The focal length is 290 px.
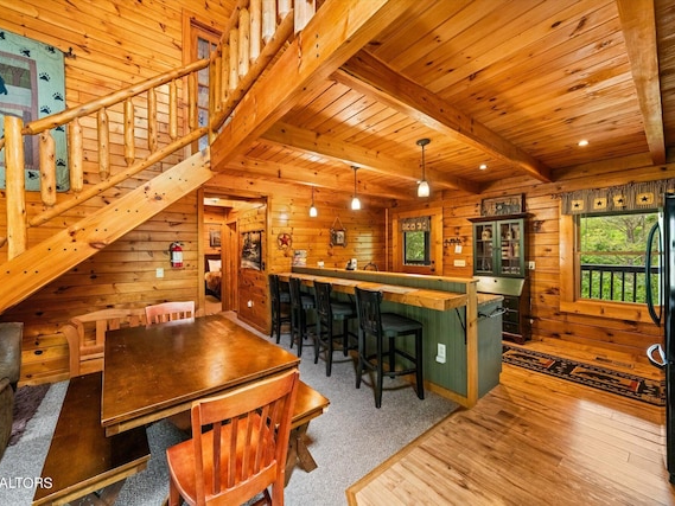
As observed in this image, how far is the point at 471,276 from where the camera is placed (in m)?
5.30

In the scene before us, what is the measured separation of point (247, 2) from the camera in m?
2.10

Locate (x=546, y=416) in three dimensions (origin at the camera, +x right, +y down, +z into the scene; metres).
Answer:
(1.74, 1.38, 2.54)

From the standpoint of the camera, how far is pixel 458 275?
5603 mm

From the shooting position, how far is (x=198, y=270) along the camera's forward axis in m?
3.88

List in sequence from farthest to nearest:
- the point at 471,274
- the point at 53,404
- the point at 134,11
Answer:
the point at 471,274
the point at 134,11
the point at 53,404

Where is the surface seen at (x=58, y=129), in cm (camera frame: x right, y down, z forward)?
(-296, -130, 294)

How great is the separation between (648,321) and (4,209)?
7.41 metres

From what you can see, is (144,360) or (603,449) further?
(603,449)

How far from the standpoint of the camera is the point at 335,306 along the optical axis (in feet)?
11.8

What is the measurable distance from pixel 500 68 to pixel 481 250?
3579 millimetres

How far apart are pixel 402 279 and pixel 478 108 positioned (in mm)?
1735

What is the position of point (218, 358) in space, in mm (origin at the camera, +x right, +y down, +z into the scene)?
(-747, 662, 1790)

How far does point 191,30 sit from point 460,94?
12.0 feet

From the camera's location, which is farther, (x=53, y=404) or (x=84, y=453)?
(x=53, y=404)

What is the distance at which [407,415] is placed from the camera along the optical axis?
2.52m

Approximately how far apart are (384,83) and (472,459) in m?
2.57

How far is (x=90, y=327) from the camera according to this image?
10.2 ft

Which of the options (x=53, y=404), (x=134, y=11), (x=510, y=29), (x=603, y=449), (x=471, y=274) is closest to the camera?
(x=510, y=29)

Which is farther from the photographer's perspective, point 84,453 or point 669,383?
point 669,383

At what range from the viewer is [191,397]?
4.44 ft

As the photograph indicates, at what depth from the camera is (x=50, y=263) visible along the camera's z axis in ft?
7.04

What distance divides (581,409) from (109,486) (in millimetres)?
3509
